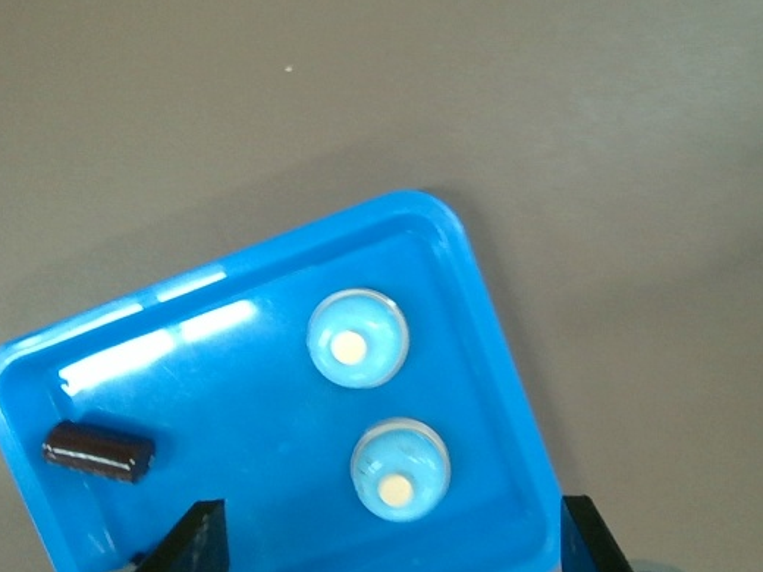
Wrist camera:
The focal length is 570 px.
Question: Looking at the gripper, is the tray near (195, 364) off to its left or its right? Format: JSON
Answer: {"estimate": "left"}

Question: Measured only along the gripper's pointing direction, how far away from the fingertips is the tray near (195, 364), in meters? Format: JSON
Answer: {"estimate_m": 0.222}

